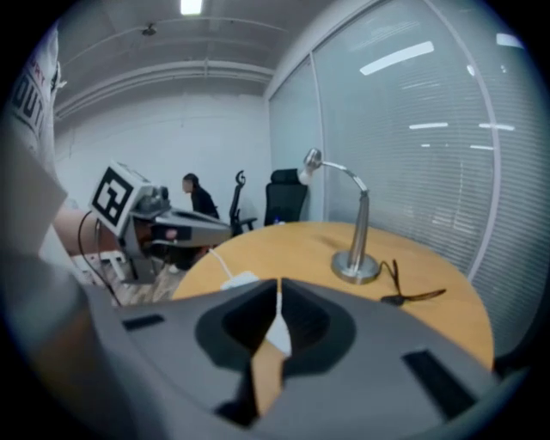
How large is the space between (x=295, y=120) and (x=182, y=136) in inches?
65.95

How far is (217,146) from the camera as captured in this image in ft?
5.699

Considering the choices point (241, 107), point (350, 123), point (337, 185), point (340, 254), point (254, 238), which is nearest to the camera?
point (340, 254)

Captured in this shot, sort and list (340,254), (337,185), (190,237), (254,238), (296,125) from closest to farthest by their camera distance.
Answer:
(190,237) → (340,254) → (254,238) → (337,185) → (296,125)

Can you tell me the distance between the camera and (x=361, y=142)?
67.9 centimetres

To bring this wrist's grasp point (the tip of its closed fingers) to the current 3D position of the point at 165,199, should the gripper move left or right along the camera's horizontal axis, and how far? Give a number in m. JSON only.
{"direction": "left", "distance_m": 0.166}

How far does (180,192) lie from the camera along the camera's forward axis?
166.9cm

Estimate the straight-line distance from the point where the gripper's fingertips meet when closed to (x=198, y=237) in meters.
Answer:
0.108

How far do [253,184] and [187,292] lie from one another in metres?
1.926

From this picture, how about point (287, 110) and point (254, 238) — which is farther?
point (287, 110)

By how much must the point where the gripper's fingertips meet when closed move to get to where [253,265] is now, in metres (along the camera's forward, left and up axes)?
(0.313, 0.080, -0.114)

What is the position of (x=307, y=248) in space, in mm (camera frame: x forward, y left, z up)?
(519, -119, -135)

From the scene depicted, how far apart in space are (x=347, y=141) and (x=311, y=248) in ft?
2.586

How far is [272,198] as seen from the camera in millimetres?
1468

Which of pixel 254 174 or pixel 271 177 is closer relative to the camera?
pixel 271 177

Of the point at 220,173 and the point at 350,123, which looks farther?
the point at 220,173

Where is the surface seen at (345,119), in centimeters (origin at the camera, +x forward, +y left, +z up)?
(72.9, -47.3, 69.3)

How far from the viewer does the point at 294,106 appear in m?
1.181

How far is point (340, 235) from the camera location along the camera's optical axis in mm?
626

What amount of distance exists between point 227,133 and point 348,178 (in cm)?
189.2

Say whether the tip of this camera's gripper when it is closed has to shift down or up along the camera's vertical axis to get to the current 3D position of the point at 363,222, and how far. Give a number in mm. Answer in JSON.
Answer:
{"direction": "up", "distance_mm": 37}

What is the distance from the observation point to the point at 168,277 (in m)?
1.251

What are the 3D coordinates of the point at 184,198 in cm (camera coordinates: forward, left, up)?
(170.8, 144.2, 27.7)

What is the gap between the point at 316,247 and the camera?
52.1 cm

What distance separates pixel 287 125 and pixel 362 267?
165.0 centimetres

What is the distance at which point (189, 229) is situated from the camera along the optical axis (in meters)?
0.140

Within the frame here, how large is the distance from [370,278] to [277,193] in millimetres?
1247
